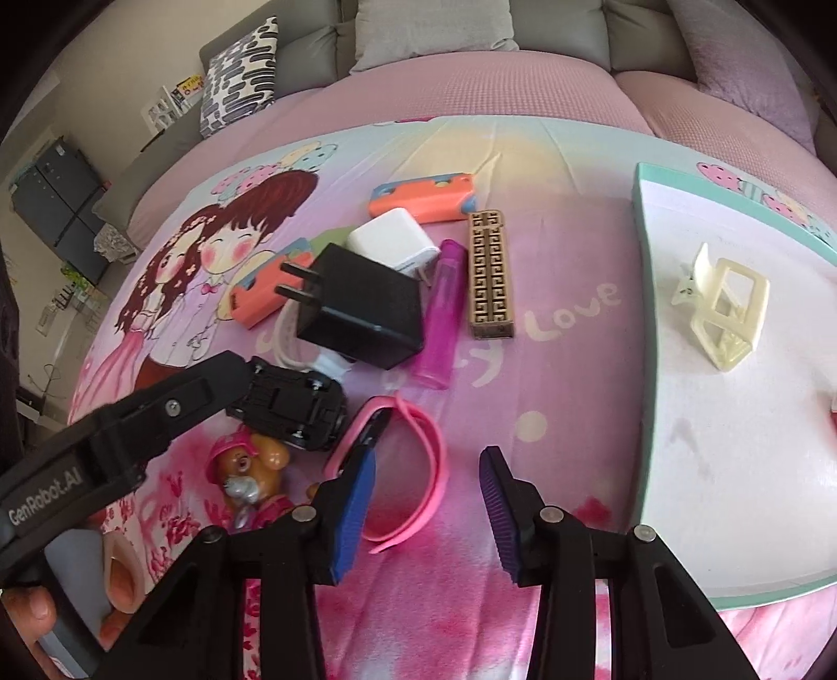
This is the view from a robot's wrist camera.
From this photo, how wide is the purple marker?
Around 0.7 inches

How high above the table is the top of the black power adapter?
Around 2.1 inches

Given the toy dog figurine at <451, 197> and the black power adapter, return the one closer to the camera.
The black power adapter

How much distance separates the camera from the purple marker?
Around 5.6 inches

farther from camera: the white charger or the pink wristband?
The white charger

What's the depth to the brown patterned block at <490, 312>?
Around 5.6 inches

